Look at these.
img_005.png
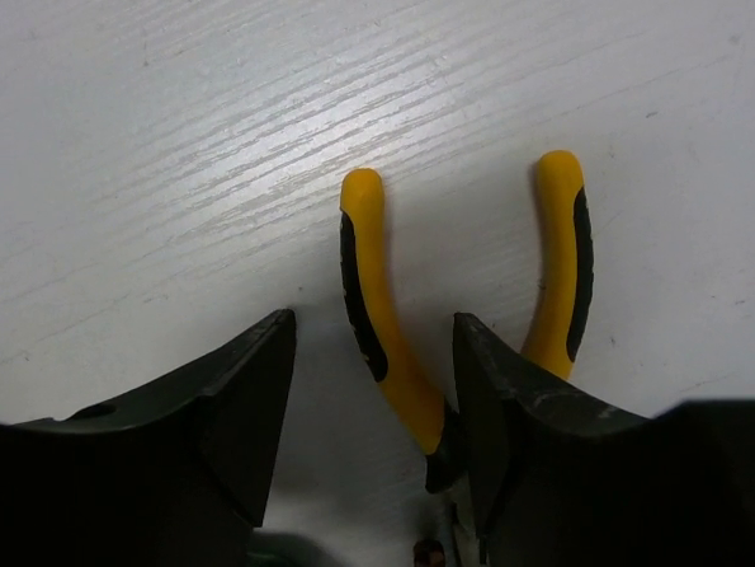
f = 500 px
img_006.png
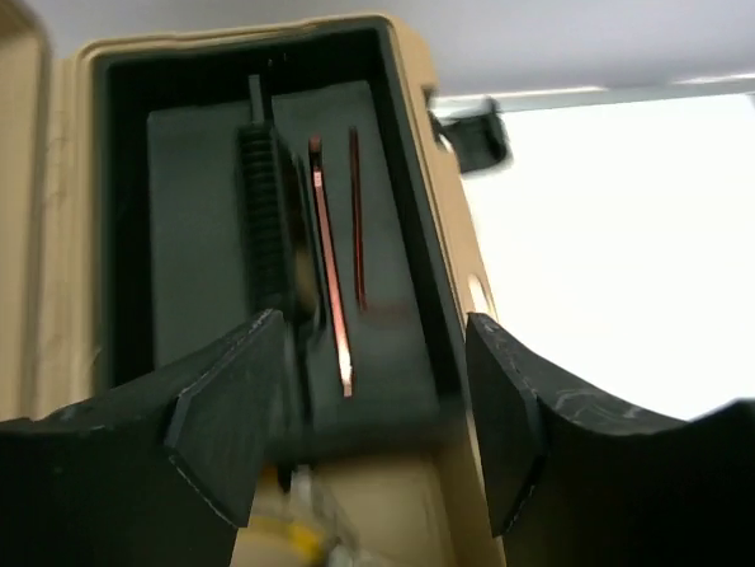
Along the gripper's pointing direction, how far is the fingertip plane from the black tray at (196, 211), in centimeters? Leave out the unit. 17.2
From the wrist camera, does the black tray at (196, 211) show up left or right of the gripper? left
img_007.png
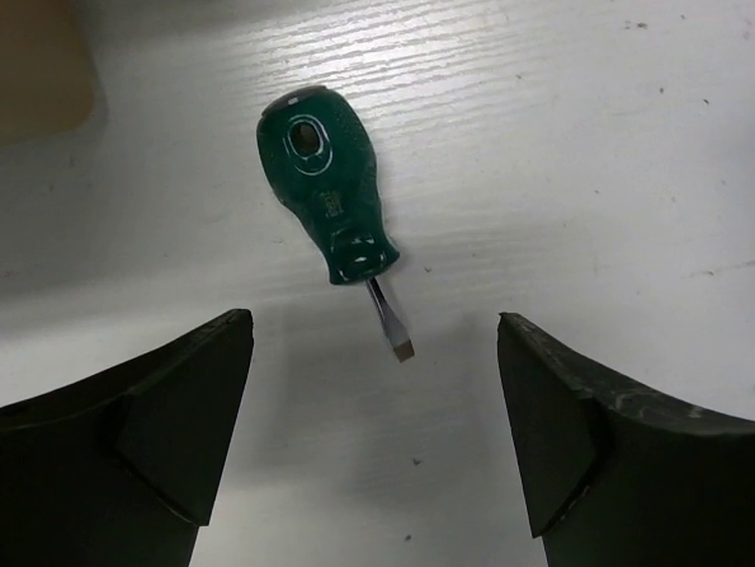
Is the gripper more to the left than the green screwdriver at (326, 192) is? no
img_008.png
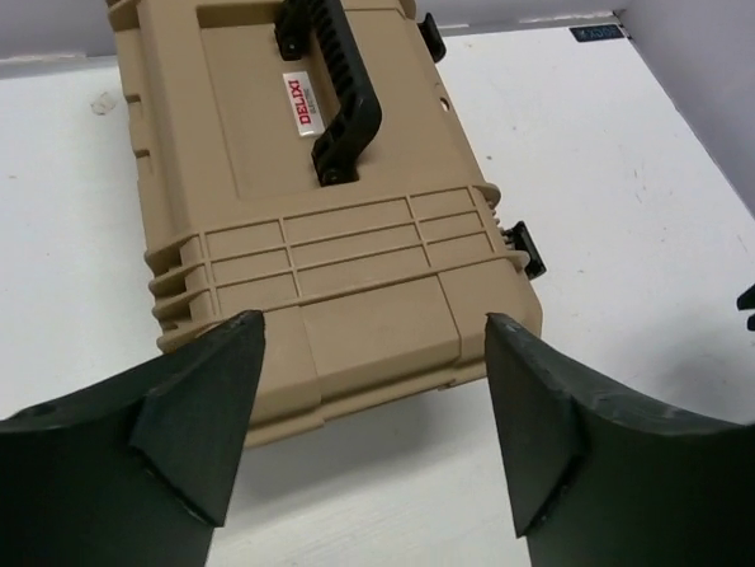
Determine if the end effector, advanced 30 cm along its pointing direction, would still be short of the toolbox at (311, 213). no
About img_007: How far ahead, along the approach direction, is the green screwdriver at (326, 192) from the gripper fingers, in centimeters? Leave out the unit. 2.9
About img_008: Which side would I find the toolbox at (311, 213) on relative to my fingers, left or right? left
